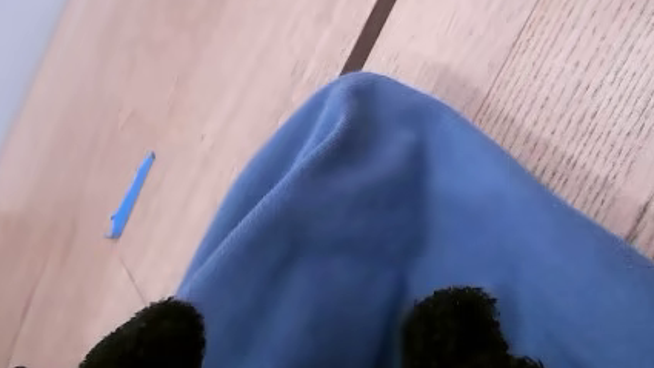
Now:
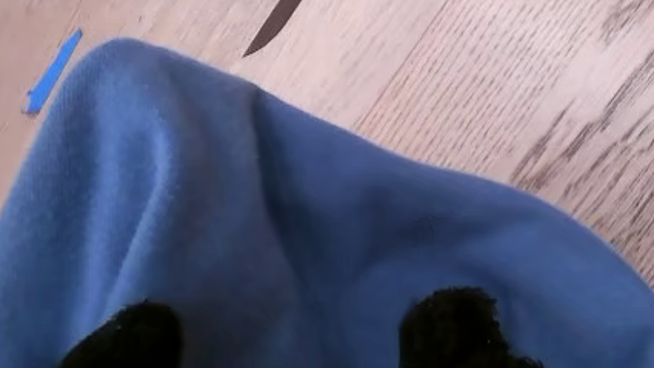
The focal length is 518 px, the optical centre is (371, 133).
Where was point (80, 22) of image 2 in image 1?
[153, 145]
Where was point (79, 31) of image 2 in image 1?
[152, 154]
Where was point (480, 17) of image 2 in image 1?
[531, 101]
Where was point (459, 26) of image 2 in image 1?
[509, 114]
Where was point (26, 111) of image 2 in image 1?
[110, 236]
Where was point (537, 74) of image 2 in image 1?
[607, 161]
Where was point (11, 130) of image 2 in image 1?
[98, 254]
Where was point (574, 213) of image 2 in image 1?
out of view
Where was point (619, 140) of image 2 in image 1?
out of view
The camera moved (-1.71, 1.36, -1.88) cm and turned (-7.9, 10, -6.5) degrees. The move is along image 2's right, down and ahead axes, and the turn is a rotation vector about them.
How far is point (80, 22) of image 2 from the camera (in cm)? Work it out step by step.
In image 1: (153, 145)
Lens distortion: small
Without the rotation = (153, 145) rotated by (7.9, -10, 6.5) degrees = (38, 38)
Parallax in x = 38 - 80 = -42 px
Pixels from centre = 38 - 371 = -333 px
Depth = (focal length · move right - pixels from centre · move ahead) / parallax = (518 · (-1.71) - (-333) · (-1.88)) / (-42) = (-885.78 - 626.04) / (-42) = -1511.82 / (-42) = 36.0 cm
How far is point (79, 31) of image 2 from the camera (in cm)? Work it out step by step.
In image 1: (152, 154)
Lens distortion: small
Without the rotation = (152, 154) rotated by (7.9, -10, 6.5) degrees = (37, 48)
Parallax in x = 37 - 79 = -42 px
Pixels from centre = 37 - 371 = -334 px
Depth = (focal length · move right - pixels from centre · move ahead) / parallax = (518 · (-1.71) - (-334) · (-1.88)) / (-42) = (-885.78 - 627.92) / (-42) = -1513.7 / (-42) = 36.0 cm
